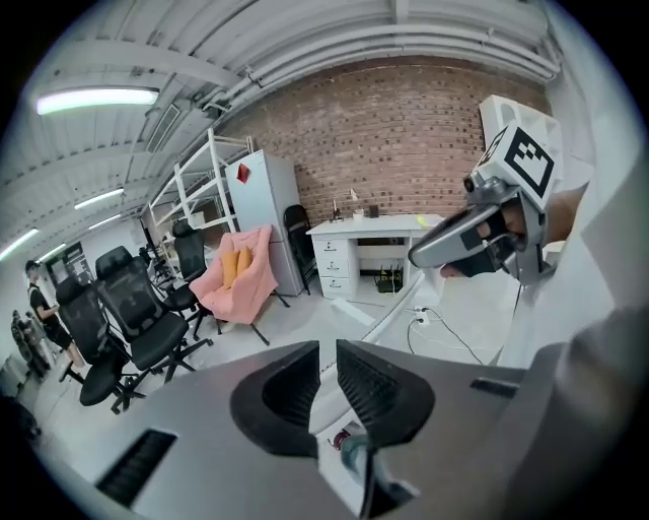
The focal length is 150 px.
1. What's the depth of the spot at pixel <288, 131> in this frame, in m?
1.48
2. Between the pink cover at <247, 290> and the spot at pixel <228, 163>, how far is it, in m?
2.03
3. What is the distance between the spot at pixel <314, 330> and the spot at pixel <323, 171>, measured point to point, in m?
1.67
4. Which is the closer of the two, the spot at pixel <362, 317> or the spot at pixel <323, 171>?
spot at pixel <362, 317>
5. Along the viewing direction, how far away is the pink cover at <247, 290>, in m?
1.07
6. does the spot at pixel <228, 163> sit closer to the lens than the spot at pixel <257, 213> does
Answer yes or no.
No
